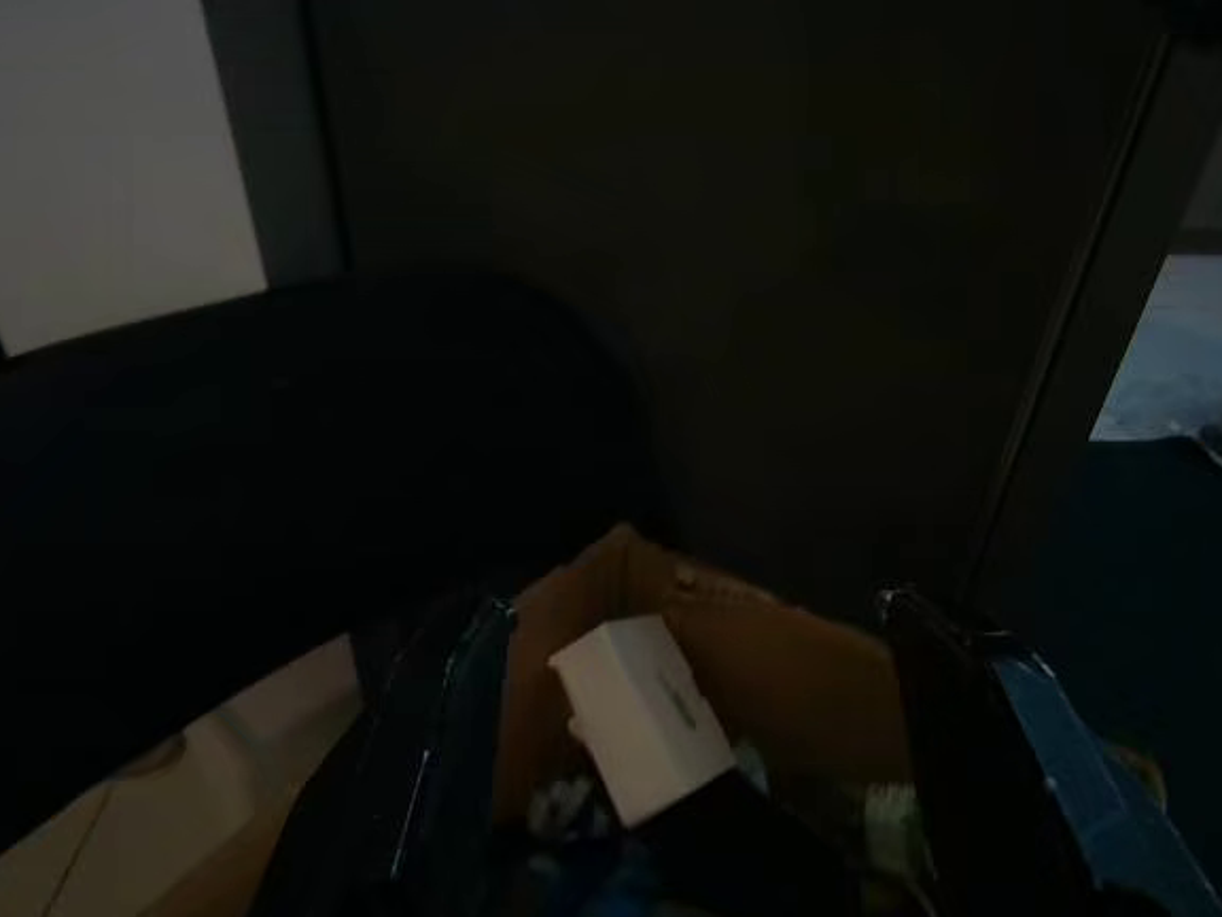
### How wide is the white carton, so I know how far to open the claw in mm?
Maybe 77 millimeters.

